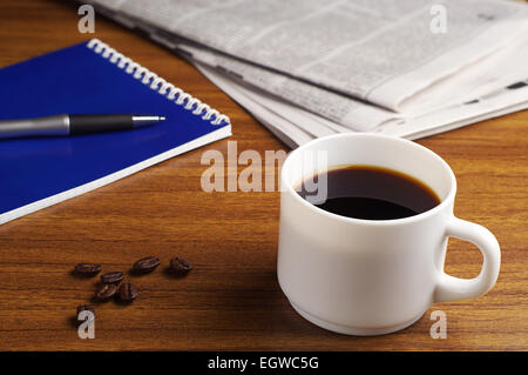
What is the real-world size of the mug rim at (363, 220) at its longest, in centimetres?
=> 7.8 centimetres
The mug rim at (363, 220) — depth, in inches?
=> 18.9 inches
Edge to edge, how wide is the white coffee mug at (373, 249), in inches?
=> 3.6 inches
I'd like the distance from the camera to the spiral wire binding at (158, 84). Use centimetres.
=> 74.5 centimetres
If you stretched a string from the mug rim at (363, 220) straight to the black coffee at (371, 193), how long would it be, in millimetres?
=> 56 millimetres
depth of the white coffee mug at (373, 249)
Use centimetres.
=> 48.4 centimetres
